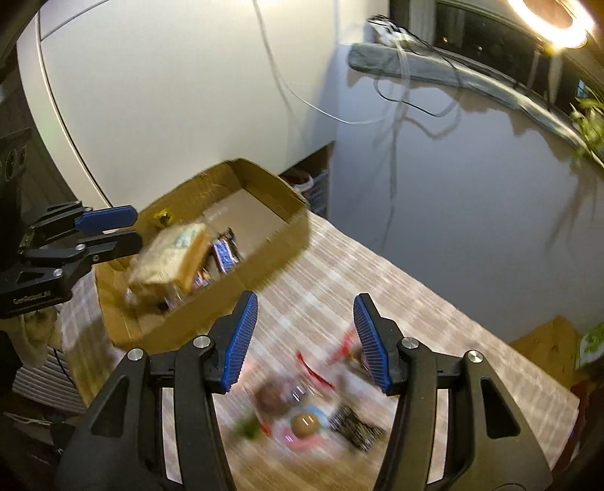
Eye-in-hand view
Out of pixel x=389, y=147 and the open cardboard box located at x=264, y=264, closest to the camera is the open cardboard box located at x=264, y=264.
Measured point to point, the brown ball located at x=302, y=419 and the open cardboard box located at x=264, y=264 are 6.2 inches apart.
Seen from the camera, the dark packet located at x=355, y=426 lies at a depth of 6.0 inches.
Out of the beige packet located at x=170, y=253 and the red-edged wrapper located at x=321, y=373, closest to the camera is the red-edged wrapper.
